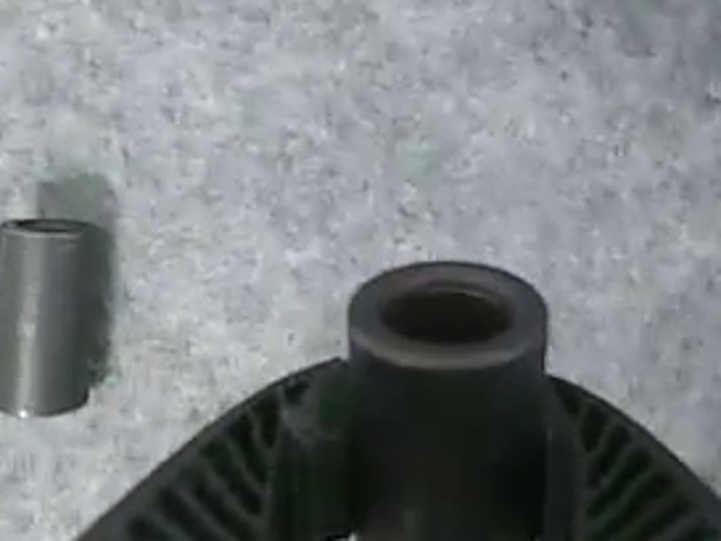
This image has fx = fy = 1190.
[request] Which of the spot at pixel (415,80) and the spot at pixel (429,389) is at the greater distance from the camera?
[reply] The farther one is the spot at pixel (415,80).
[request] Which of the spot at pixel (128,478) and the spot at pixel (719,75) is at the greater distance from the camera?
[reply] The farther one is the spot at pixel (128,478).
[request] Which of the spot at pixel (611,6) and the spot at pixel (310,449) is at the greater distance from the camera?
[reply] The farther one is the spot at pixel (611,6).
